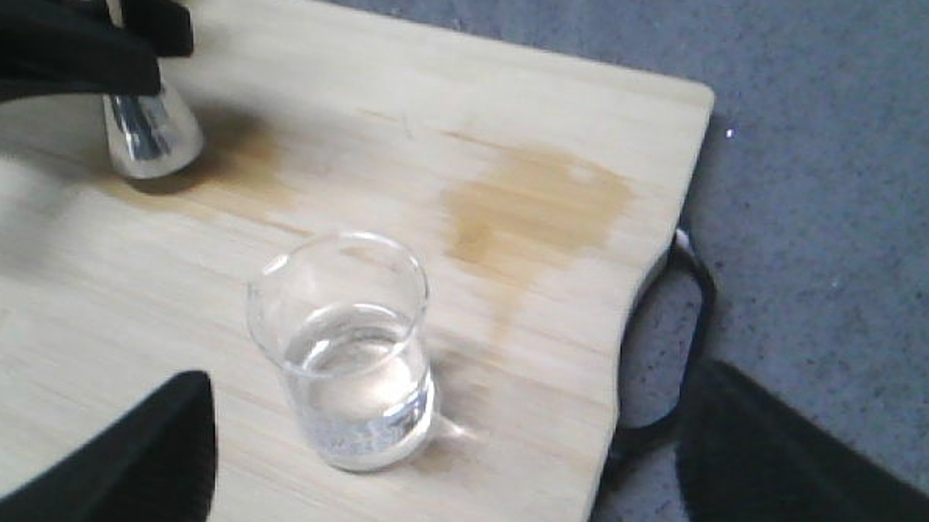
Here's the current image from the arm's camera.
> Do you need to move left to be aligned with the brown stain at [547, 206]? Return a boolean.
False
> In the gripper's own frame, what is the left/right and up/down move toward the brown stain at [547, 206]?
Shift 3.9cm right and 3.5cm down.
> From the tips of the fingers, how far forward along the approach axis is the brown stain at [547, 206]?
It's 19.2cm.
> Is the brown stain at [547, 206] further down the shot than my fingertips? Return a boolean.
False.
